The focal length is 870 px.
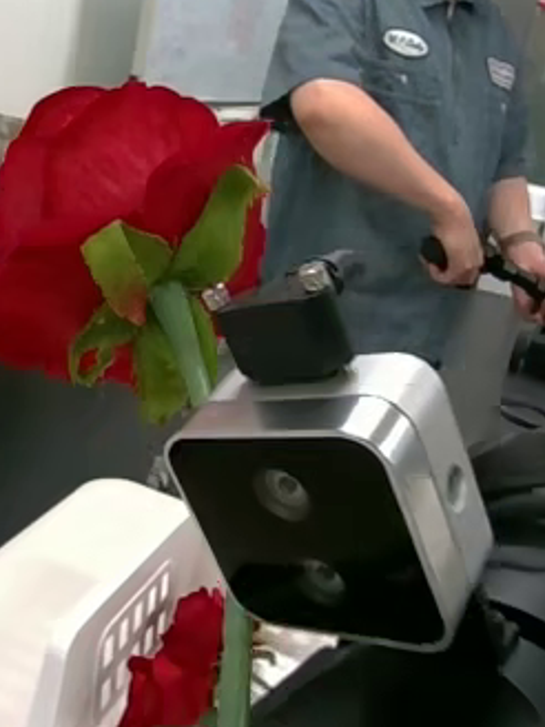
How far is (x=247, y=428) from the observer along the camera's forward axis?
0.434 ft

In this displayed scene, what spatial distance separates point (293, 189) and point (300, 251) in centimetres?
9.1

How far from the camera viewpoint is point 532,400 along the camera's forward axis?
3.842 meters

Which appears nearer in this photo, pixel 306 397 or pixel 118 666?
pixel 306 397

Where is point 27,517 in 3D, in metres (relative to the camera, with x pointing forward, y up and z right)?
(2.231, -0.404, -0.639)

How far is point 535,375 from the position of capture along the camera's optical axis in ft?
13.766

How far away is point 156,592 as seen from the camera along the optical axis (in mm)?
722

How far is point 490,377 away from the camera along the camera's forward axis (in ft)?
13.279

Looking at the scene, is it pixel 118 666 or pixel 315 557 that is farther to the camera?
pixel 118 666

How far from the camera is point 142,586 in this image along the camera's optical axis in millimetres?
694

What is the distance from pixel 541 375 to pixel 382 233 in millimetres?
3154

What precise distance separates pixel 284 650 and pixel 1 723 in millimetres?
258

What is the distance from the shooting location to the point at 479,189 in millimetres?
1301

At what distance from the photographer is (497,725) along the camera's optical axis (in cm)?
15.9

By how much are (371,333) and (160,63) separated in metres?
2.560

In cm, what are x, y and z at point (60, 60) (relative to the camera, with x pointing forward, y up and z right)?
(330.7, 119.0, -82.8)

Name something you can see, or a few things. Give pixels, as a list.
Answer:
- red flower [103,236]
